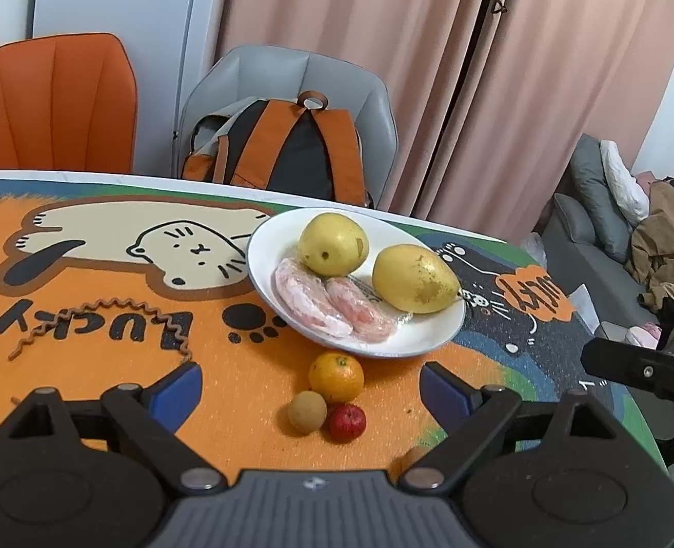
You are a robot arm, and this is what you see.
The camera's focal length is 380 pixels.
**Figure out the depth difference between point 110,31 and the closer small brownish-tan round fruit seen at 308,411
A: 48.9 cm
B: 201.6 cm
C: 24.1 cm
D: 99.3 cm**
A

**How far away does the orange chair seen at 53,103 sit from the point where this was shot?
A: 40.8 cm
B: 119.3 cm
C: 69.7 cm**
C

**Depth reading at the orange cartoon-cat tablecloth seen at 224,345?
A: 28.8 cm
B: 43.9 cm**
A

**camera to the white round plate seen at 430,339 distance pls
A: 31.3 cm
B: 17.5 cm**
A

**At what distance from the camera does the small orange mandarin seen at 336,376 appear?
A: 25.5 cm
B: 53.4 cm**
A

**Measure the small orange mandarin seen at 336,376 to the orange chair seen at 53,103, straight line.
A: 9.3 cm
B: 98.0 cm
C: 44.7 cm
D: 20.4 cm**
B

